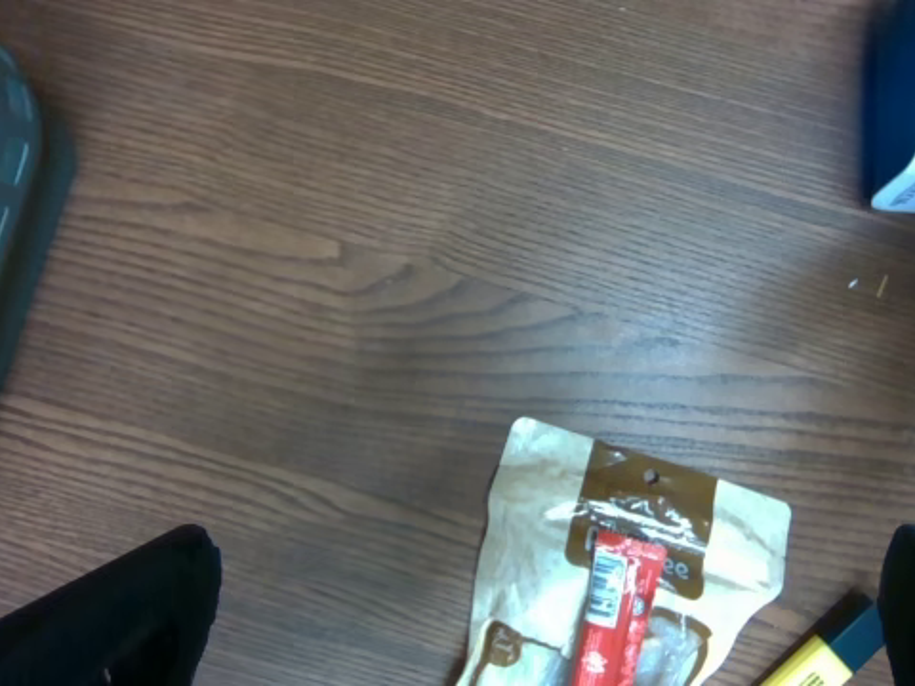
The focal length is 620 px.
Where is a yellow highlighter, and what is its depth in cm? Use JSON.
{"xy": [835, 650], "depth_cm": 31.3}
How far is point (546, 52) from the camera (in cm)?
33.9
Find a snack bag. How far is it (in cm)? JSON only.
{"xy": [578, 486], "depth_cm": 31.8}
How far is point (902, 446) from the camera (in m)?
0.334
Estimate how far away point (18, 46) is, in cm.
33.4
